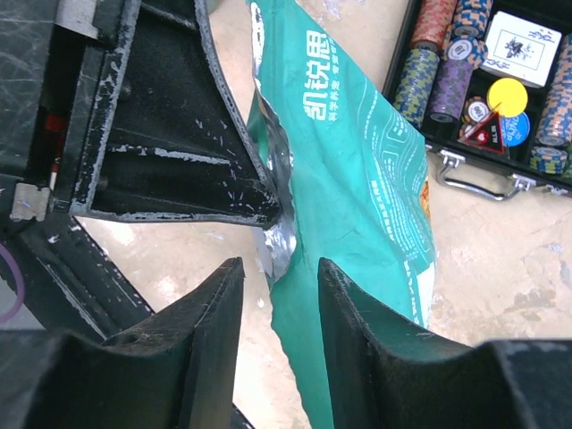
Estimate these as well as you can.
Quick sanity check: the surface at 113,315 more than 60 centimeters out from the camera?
Nope
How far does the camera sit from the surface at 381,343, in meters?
0.075 meters
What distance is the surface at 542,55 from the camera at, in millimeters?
487 millimeters
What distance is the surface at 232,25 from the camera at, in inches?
19.2 inches
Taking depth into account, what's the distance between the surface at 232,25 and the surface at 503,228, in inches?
17.2 inches
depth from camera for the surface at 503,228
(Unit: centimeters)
51.1 centimeters
